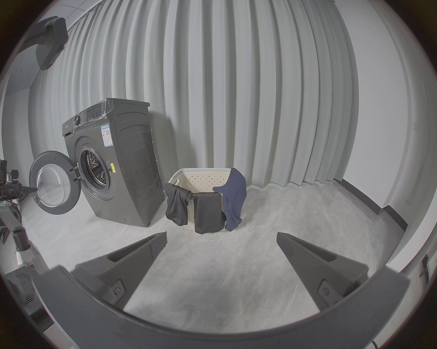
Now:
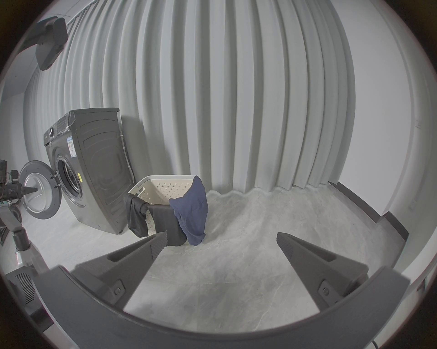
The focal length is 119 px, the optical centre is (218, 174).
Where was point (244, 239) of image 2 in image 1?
[269, 225]
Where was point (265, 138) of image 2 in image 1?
[282, 138]
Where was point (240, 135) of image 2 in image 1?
[260, 135]
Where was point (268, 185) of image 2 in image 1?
[282, 180]
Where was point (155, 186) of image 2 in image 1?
[187, 178]
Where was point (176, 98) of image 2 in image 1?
[206, 99]
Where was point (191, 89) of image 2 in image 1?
[220, 91]
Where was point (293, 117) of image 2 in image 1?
[306, 120]
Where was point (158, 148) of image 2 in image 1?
[184, 144]
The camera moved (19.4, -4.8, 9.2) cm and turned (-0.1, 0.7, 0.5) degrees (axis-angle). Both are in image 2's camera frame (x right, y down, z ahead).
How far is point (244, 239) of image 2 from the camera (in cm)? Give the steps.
In image 1: (269, 225)
Lens distortion: too large to triangulate
Estimated depth ≈ 67.7 cm
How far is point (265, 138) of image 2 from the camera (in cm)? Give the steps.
In image 1: (282, 138)
Lens distortion: too large to triangulate
Estimated depth ≈ 94.9 cm
